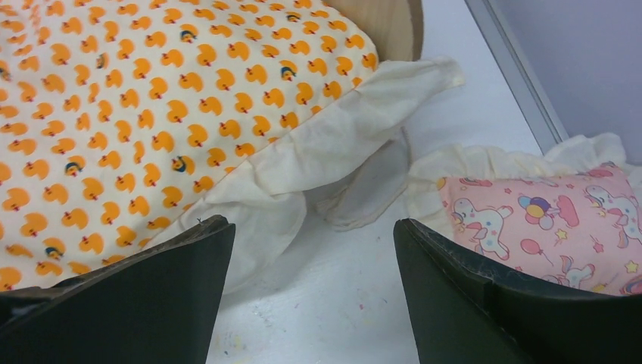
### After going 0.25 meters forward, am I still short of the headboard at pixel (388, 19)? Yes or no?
No.

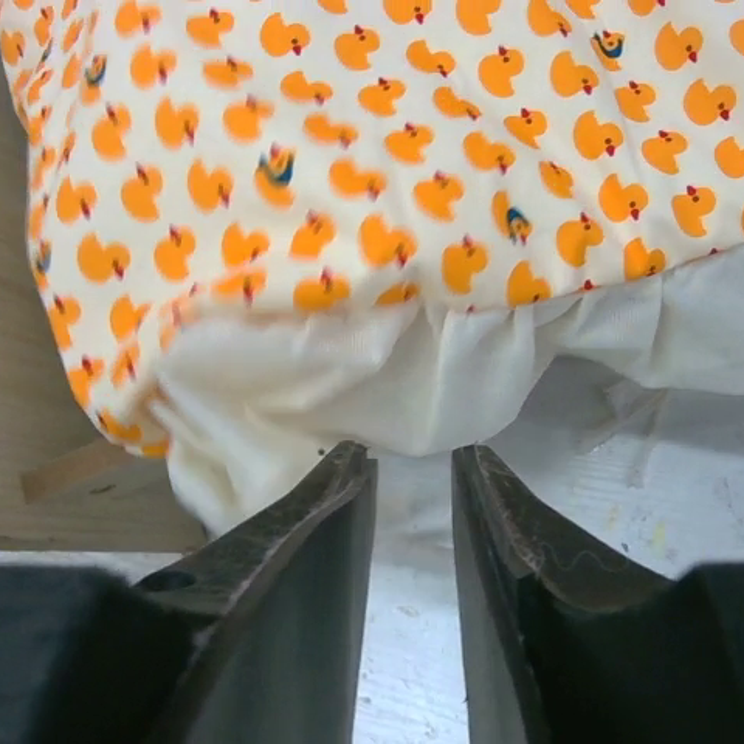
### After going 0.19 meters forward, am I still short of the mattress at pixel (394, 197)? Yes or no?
No.

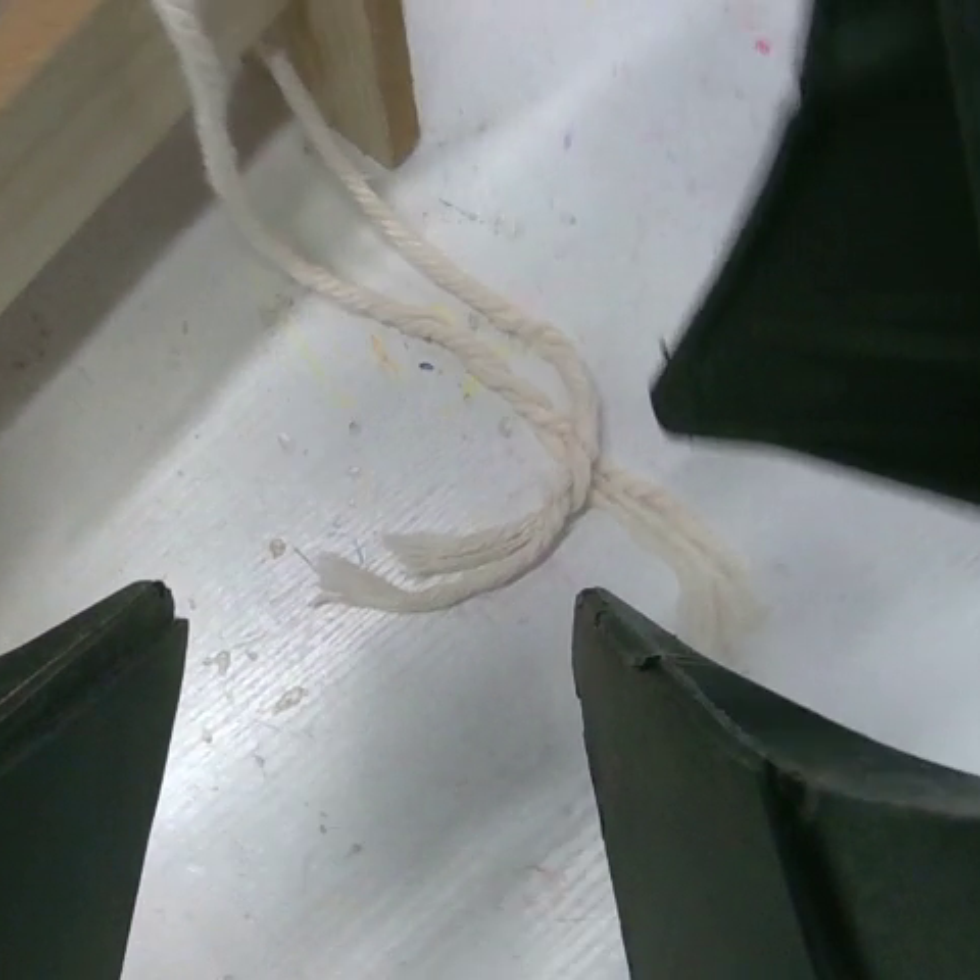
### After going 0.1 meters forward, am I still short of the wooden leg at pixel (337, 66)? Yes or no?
Yes.

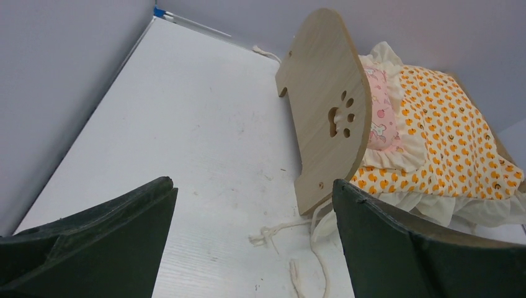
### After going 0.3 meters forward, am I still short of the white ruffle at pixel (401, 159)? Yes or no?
No.

